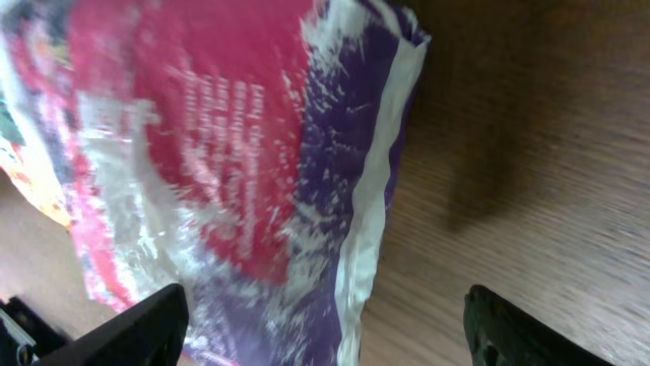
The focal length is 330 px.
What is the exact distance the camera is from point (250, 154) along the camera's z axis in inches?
2.63

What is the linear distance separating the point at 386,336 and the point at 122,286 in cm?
11.0

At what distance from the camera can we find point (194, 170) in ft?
0.235

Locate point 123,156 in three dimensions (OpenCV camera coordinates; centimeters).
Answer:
(-4.8, -0.6, 7.9)

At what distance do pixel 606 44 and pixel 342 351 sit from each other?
114 millimetres

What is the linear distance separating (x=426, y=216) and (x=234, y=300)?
7.0 cm

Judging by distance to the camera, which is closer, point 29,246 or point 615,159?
point 615,159

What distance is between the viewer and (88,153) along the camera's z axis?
0.100 meters

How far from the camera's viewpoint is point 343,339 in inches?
4.34

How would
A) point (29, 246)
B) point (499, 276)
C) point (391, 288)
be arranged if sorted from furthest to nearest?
point (29, 246) → point (391, 288) → point (499, 276)

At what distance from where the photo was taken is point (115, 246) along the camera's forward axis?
0.374 ft

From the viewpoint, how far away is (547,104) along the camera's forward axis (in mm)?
86

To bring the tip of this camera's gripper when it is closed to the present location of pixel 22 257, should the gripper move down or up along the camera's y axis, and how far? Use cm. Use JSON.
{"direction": "down", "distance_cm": 5.3}

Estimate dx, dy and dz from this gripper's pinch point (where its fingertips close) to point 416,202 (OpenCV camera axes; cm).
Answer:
(3.3, -2.8, 2.0)

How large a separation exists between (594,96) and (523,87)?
1.6cm

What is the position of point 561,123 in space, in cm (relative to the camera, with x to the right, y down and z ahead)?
(6.3, -1.6, 8.7)

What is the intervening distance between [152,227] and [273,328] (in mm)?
40

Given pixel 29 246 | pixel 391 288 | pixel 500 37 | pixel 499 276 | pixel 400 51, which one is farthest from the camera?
pixel 29 246

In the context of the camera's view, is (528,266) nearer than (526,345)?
No

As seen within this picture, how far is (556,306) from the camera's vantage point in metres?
0.104

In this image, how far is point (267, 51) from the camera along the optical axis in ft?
0.199

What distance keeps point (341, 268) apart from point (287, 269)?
2.1 cm

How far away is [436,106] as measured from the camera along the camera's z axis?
10.0 cm

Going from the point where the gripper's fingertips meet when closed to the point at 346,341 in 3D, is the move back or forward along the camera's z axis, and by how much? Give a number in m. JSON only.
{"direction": "forward", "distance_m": 0.018}

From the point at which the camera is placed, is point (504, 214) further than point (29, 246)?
No

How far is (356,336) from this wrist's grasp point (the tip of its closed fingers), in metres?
0.035

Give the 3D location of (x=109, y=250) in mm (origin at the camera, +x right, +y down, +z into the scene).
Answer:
(-78, 25, 120)
